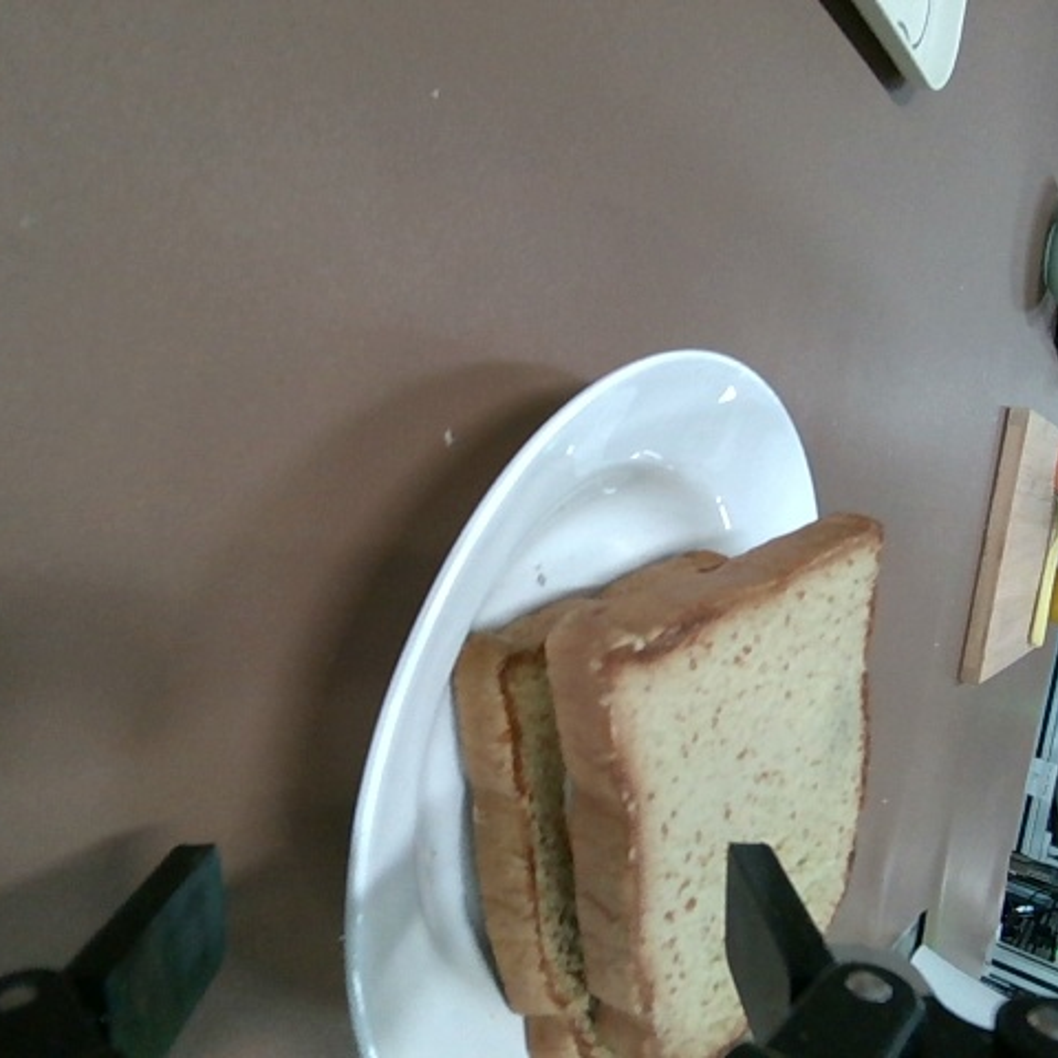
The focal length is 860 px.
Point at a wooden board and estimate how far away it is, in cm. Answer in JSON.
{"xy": [1023, 490], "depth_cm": 73.9}
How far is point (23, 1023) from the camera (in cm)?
9.8
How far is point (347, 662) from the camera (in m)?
0.190
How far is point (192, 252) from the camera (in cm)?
14.7
